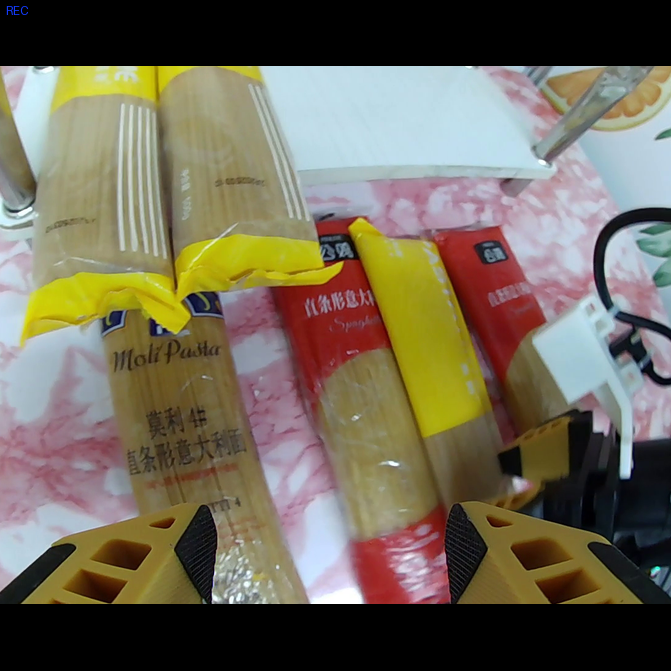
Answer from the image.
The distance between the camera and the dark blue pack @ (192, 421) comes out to 8.3 in.
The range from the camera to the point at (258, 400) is 10.1 in.
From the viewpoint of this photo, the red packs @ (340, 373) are 9.8 in away.
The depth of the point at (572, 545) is 2.5 in.
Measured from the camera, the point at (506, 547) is 2.7 in away.
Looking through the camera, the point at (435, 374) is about 10.4 in away.
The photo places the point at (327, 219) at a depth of 12.7 in.
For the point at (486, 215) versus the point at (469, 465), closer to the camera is the point at (469, 465).
